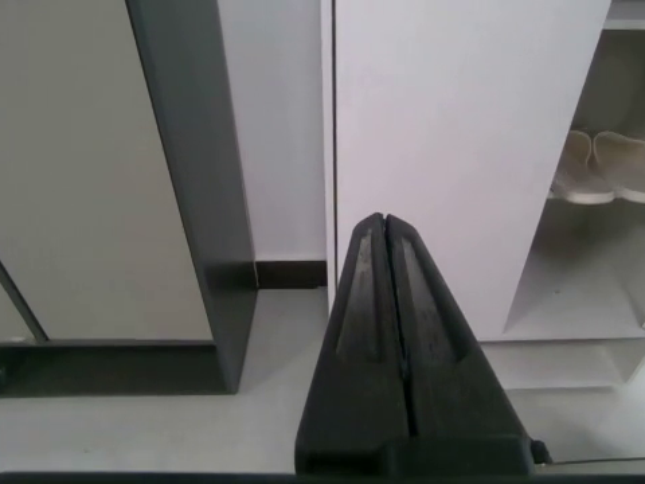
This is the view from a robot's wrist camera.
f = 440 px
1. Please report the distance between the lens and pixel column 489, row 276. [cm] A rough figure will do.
57 centimetres
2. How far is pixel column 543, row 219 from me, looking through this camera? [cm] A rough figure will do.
82 centimetres
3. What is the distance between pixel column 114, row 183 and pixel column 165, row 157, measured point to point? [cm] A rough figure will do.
7 centimetres
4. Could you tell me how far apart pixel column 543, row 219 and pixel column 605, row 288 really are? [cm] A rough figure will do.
17 centimetres
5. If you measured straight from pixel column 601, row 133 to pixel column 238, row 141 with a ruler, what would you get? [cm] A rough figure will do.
55 centimetres
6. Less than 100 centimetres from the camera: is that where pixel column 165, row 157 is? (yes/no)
yes
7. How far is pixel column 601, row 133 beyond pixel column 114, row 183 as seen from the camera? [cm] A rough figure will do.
10 centimetres
